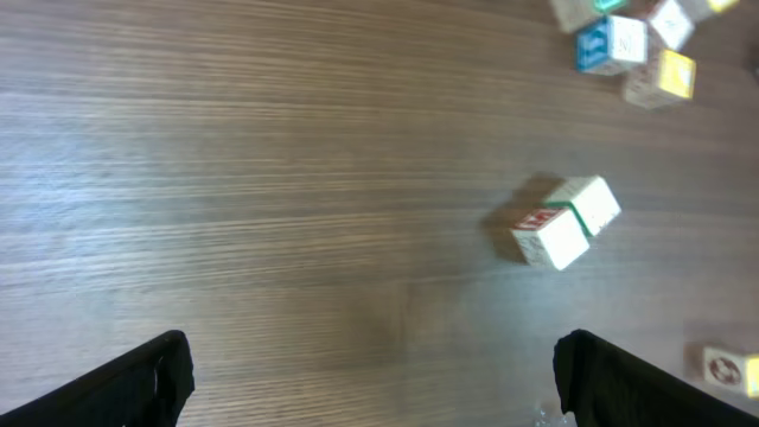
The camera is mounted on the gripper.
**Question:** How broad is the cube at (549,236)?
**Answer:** I'd put it at 1.6 inches.

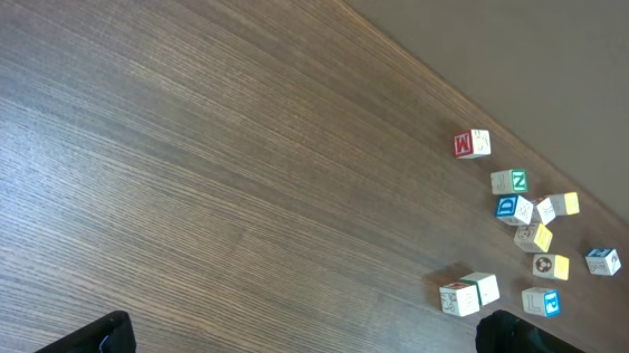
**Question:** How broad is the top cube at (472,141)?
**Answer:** I'd put it at 1.6 inches.

